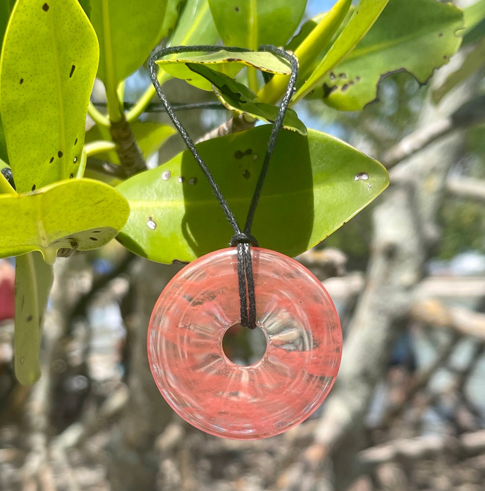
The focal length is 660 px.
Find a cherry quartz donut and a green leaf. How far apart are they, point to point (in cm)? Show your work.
Cherry quartz donut: at (226, 380), depth ≈ 14.8 cm
Green leaf: at (236, 164), depth ≈ 15.6 cm
Offset across the image ≈ 4.9 cm
Depth offset = 15.6 − 14.8 = 0.8 cm
Total distance = √(offset across the image² + depth offset²) = √(4.9² + 0.8²) = 5.0 cm
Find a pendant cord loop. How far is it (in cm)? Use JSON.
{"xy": [278, 125], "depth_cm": 13.8}
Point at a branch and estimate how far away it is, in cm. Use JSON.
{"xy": [127, 148], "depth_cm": 18.3}
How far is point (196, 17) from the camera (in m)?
0.19
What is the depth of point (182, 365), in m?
0.15
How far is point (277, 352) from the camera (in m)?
0.15
